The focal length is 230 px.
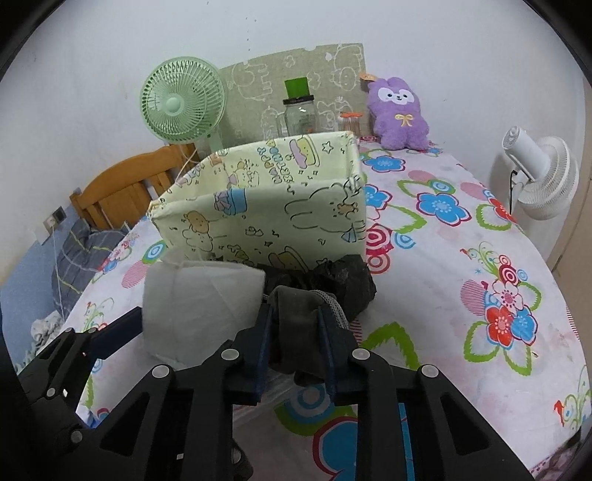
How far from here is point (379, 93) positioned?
0.421 metres

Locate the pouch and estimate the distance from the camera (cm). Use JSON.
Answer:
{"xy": [200, 303], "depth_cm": 12.8}

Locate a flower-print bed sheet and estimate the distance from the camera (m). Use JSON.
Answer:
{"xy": [462, 259], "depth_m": 0.189}

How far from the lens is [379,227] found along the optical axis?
0.252 m

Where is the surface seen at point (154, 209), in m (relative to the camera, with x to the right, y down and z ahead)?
(-0.130, -0.041, 0.181)

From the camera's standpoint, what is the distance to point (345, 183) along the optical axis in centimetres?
14.1

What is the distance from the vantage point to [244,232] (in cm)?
18.5

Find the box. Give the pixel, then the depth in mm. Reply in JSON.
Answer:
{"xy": [259, 207], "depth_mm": 164}

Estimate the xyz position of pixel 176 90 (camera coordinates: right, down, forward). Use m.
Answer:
(-0.245, -0.339, 0.336)

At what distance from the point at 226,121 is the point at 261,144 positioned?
0.441 m

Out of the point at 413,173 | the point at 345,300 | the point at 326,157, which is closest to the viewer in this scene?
the point at 345,300

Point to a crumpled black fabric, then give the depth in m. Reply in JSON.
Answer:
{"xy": [348, 281], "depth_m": 0.158}

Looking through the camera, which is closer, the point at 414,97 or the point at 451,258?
the point at 451,258

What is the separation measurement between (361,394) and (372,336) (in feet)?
0.343

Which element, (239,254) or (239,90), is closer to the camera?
(239,254)

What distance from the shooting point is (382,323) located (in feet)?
0.543

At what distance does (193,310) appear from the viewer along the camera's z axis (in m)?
0.127

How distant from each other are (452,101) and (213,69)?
636mm

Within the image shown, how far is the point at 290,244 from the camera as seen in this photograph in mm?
184

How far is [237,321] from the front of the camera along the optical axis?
0.127m

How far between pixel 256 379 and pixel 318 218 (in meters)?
0.120
